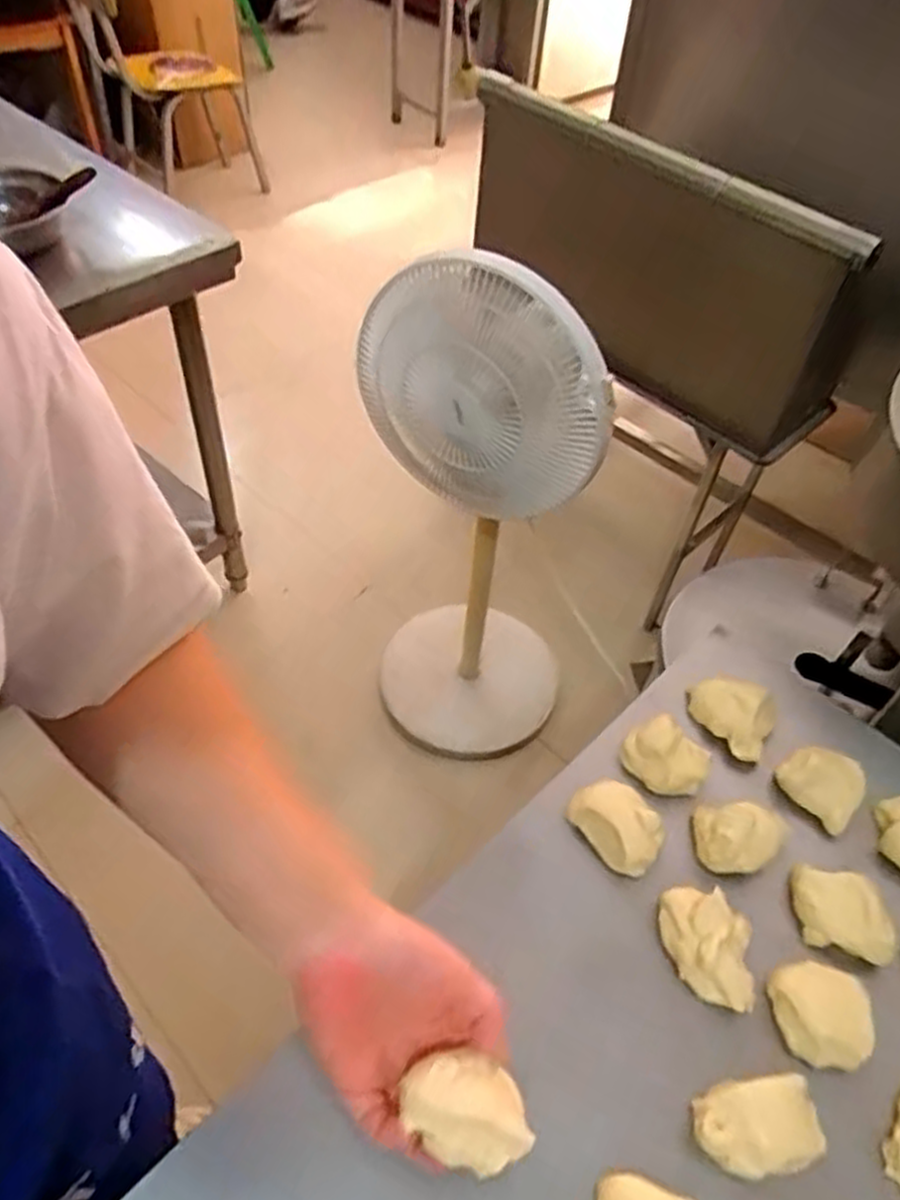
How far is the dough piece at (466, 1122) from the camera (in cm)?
40.7
